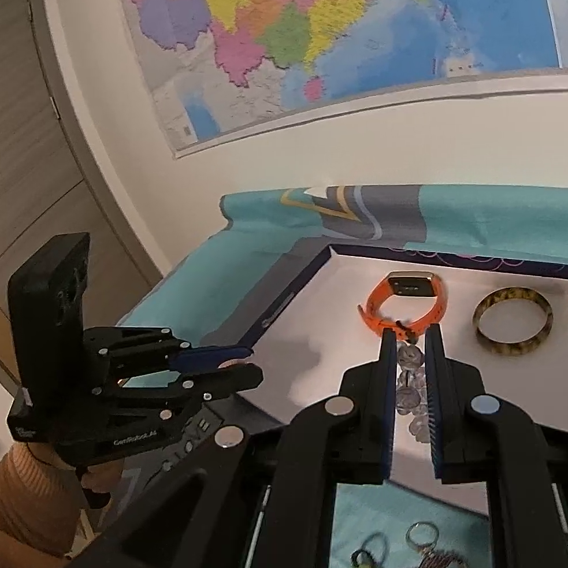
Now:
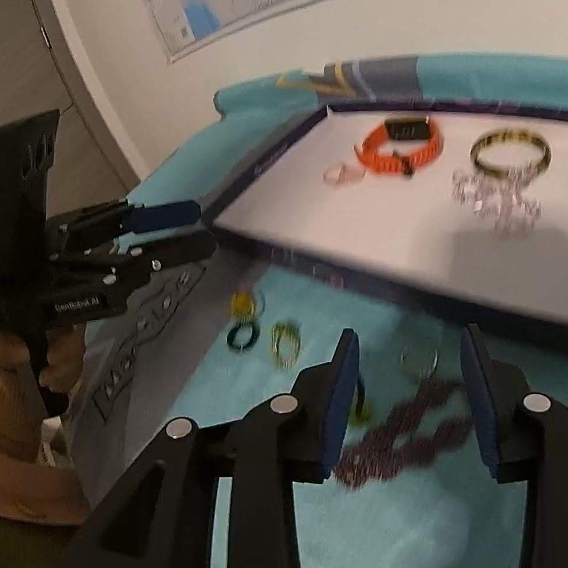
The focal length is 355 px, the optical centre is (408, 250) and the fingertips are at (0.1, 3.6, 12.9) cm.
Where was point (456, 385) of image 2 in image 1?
[452, 558]
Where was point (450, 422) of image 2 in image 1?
out of view
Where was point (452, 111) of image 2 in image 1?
[455, 265]
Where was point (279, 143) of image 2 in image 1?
[284, 292]
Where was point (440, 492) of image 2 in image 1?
out of view
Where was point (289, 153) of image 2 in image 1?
[295, 301]
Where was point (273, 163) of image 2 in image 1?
[280, 313]
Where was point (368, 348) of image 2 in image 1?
[379, 524]
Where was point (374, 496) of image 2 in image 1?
out of view
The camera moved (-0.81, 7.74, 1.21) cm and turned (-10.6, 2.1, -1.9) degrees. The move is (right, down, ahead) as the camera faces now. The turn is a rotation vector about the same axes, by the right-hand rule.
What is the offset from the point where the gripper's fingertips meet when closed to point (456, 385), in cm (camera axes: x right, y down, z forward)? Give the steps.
In image 1: (452, 558)
Lens distortion: too large to triangulate
Depth ≈ 15.3 cm
Right of the camera ≈ 2.2 cm
Down from the camera ≈ 6.2 cm
Offset = (right, down, depth) - fingertips = (2.2, 6.2, 15.3) - (0.1, 3.6, 12.9) = (2.1, 2.6, 2.4) cm
Is that point where the fingertips would close? no
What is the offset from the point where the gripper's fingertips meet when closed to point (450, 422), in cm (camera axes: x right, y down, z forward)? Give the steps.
In image 1: out of view, so can't triangulate
Depth ≈ 14.1 cm
Right of the camera ≈ 1.8 cm
Down from the camera ≈ 7.5 cm
Offset = (right, down, depth) - fingertips = (1.8, 7.5, 14.1) - (0.1, 3.6, 12.9) = (1.7, 3.9, 1.2) cm
Is that point where the fingertips would close? no
